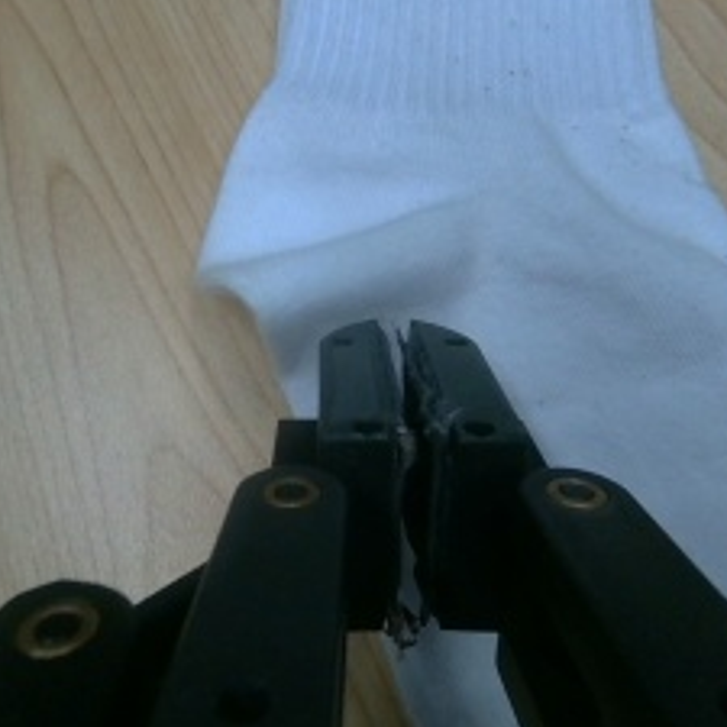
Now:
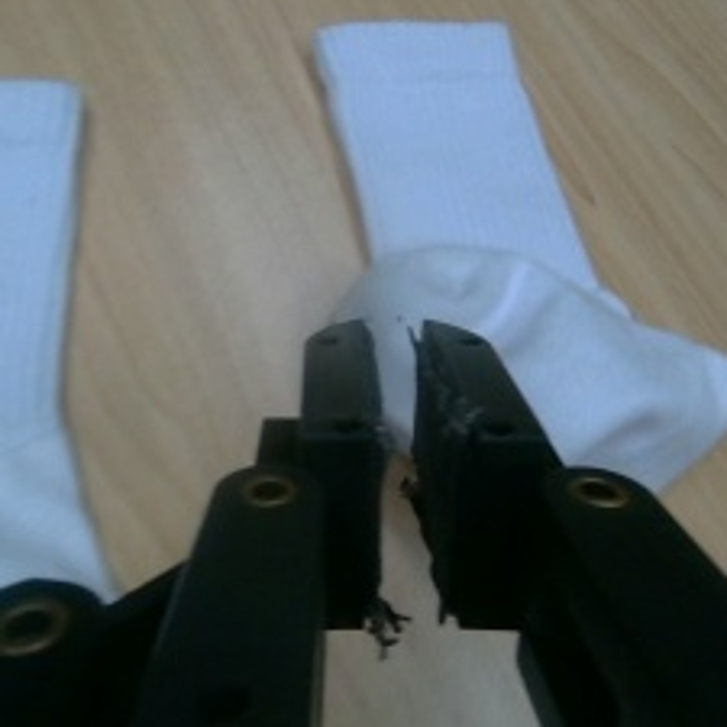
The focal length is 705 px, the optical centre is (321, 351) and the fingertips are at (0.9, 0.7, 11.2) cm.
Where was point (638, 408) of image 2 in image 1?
out of view
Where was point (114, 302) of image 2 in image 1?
out of view
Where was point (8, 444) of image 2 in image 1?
[609, 123]
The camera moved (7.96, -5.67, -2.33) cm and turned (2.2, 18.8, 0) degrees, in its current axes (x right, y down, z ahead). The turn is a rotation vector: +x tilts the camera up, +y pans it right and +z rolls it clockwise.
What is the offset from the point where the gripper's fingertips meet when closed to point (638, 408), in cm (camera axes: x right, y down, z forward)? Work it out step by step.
Match in image 1: out of view, so can't triangulate
Depth ≈ 16.3 cm
Right of the camera = (x − centre x) × depth / focal length = (638 − 321) × 16.3 / 705 = 7.3 cm
Down from the camera = (y − centre y) × depth / focal length = (408 − 351) × 16.3 / 705 = 1.3 cm
From the fingertips = (right, down, depth) − fingertips = (7.3, 1.3, 16.3) − (0.9, 0.7, 11.2) = (6.4, 0.6, 5.1) cm
Is that point where the fingertips would close? no
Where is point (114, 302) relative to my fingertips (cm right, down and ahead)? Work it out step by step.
Match in image 1: out of view, so can't triangulate
Depth ≈ 18.0 cm
Right of the camera = (x − centre x) × depth / focal length = (114 − 321) × 18.0 / 705 = -5.3 cm
Down from the camera = (y − centre y) × depth / focal length = (302 − 351) × 18.0 / 705 = -1.3 cm
From the fingertips = (right, down, depth) − fingertips = (-5.3, -1.3, 18.0) − (0.9, 0.7, 11.2) = (-6.2, -2.0, 6.8) cm
Is that point where the fingertips would close? no
